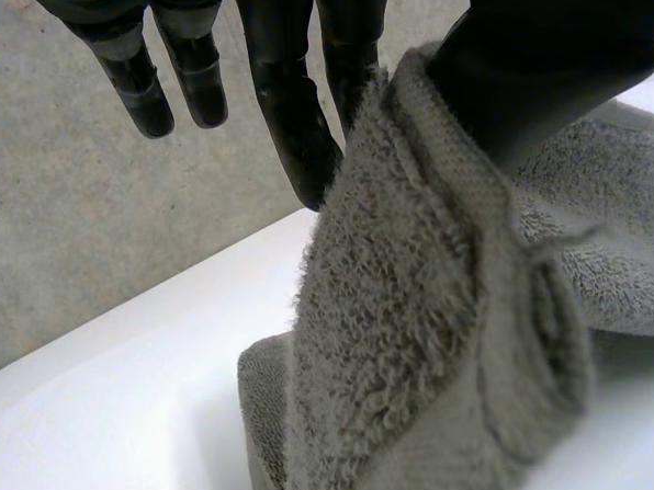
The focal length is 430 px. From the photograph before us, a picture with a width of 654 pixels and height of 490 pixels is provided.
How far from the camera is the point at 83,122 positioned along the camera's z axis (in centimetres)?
58.0

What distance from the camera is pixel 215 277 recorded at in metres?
0.573

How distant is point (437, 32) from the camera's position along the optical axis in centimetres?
78.8

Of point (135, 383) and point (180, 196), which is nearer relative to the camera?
point (135, 383)

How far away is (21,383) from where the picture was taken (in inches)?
20.18

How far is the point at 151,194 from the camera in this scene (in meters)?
0.640

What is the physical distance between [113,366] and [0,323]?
24.7 centimetres

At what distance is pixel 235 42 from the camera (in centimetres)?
63.8

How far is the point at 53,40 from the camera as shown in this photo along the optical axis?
544mm

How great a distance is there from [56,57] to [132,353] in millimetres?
386

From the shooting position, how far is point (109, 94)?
0.584 m

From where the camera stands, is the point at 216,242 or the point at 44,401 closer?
the point at 44,401

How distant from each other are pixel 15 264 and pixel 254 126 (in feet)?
1.262

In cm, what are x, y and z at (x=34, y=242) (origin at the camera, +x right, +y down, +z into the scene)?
(-39.7, -0.3, 58.8)

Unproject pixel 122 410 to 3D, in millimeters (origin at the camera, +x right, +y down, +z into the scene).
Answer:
(-192, 155, 404)

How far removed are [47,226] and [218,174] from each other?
24.3 centimetres

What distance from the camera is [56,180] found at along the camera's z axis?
582mm

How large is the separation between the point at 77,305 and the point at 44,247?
9.5 cm

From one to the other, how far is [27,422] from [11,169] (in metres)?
0.319

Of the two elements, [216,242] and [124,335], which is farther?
[216,242]

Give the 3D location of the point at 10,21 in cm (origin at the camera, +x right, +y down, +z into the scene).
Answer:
(-37.9, -26.8, 52.2)
